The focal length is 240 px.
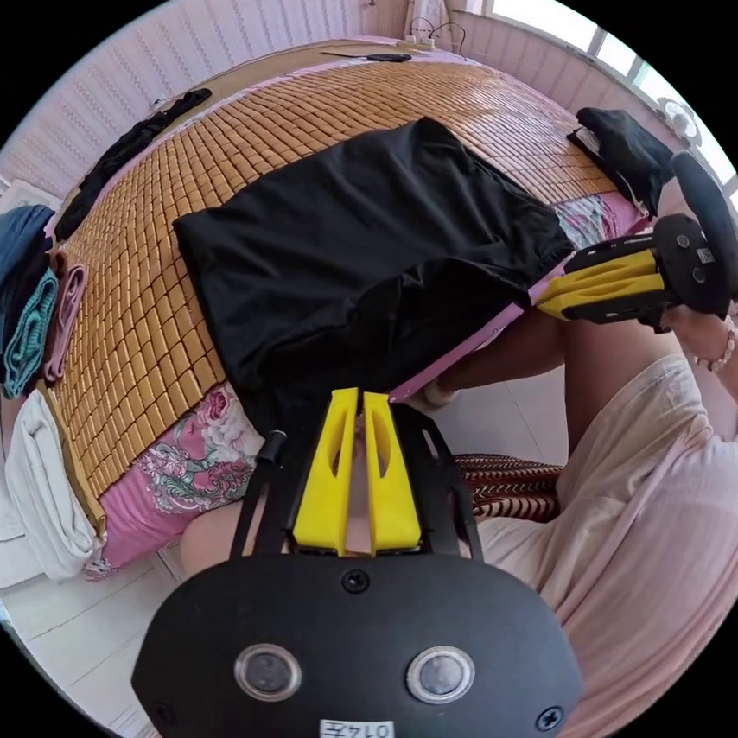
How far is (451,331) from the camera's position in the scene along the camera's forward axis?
0.811 ft

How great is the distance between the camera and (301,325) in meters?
0.227

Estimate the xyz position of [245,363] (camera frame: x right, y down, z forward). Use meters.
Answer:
(-0.121, -0.007, 0.222)

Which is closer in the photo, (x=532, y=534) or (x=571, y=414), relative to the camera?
(x=532, y=534)

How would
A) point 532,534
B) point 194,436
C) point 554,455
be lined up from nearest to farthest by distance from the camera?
point 532,534, point 194,436, point 554,455

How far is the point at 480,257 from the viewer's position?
0.250 meters

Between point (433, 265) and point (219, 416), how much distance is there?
282 mm

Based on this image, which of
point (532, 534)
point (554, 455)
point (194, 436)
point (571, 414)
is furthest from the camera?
point (554, 455)

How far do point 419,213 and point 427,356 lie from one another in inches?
6.60

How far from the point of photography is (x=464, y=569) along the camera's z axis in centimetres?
4.3

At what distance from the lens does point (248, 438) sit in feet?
0.761

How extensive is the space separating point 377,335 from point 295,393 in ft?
0.315

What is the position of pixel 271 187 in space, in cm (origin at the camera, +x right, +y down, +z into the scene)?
(-12.7, -24.6, 26.0)

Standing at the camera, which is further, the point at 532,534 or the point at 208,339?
the point at 208,339

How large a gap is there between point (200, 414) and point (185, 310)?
132mm

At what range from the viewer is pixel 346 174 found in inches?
10.34

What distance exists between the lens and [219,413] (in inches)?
9.09

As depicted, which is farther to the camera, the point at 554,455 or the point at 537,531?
the point at 554,455

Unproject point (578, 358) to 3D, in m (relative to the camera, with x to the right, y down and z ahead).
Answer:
(0.317, -0.023, 0.288)

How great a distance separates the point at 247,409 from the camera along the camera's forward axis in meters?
0.223

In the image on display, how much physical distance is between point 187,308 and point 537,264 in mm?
448

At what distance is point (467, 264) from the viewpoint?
244mm

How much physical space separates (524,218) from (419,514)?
0.379 metres
